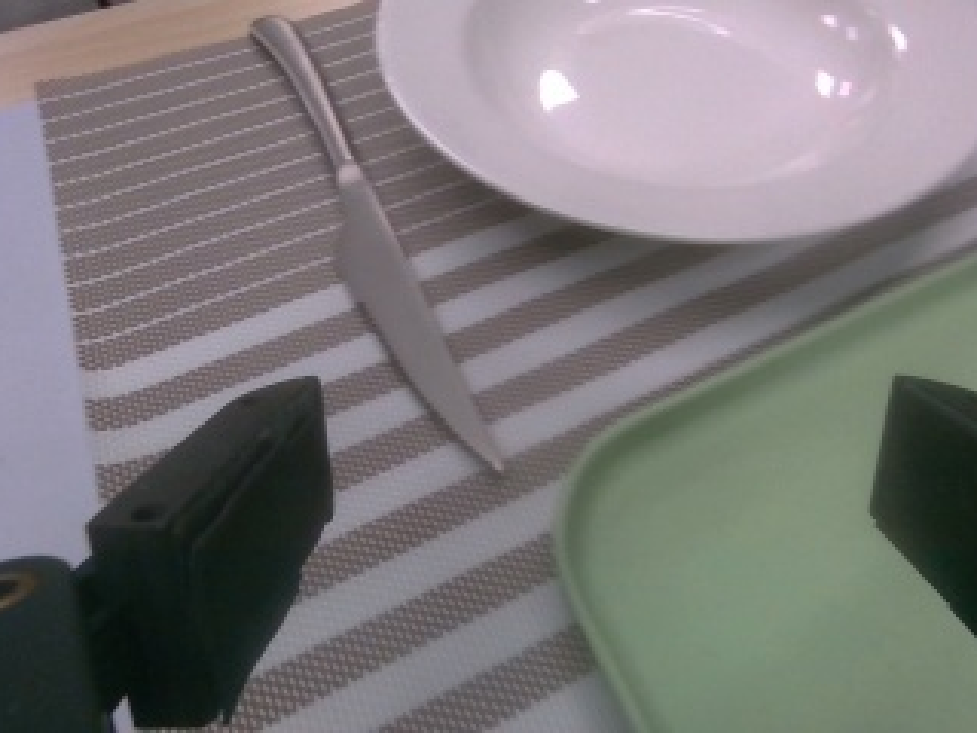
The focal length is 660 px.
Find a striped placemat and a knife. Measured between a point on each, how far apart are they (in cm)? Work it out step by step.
Striped placemat: pixel (196, 230), depth ≈ 22.2 cm
Knife: pixel (392, 276), depth ≈ 21.0 cm
Difference in the image plane ≈ 7.1 cm
Depth difference = 22.2 − 21.0 = 1.2 cm
Straight-line distance = √(difference in the image plane² + depth difference²) = √(7.1² + 1.2²) = 7.2 cm
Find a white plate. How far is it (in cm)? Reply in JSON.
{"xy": [682, 105], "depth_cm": 24.7}
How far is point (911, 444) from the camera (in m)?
0.09
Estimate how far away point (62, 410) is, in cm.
18.5
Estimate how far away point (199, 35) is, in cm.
28.1
